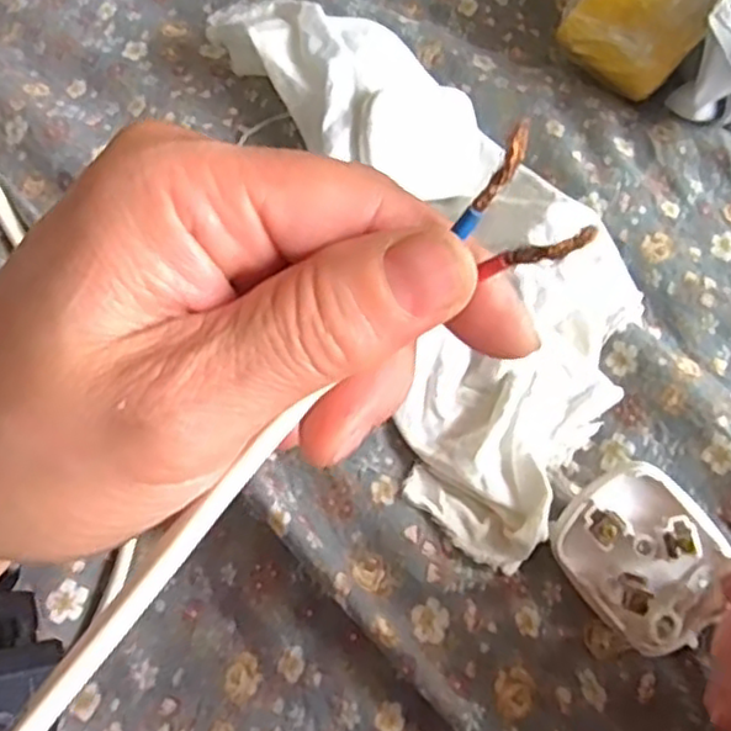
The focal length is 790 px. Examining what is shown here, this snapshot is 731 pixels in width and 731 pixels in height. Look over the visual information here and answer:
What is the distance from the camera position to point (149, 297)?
0.446 ft

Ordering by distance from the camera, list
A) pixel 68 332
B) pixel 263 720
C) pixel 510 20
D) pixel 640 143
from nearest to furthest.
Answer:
pixel 68 332, pixel 263 720, pixel 640 143, pixel 510 20

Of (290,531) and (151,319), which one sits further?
(290,531)

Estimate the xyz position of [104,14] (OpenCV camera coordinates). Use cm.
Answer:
(-12.8, -17.2, 37.2)

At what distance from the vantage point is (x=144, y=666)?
26.5cm

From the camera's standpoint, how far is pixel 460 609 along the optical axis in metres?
0.249

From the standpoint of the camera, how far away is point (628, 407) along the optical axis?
0.283 meters

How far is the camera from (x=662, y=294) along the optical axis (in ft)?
0.970

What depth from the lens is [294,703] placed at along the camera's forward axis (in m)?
0.251

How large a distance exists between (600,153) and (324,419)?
0.727 ft

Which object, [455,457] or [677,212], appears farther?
[677,212]

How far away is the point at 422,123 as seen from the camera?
0.311 metres

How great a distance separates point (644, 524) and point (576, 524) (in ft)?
0.076

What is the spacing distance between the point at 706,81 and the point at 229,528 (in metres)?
0.237

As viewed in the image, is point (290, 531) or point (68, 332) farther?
point (290, 531)

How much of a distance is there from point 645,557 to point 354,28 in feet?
0.759

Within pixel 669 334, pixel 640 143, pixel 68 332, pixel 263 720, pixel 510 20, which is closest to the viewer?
pixel 68 332

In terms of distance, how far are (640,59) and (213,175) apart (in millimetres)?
240

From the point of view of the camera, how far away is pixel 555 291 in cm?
27.6

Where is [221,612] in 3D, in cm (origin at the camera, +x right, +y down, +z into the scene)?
(-4.7, 7.9, 26.8)

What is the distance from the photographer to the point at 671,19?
296 mm

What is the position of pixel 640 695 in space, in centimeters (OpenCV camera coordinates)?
(8.4, 10.0, 25.0)

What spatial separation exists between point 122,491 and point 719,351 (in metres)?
0.231
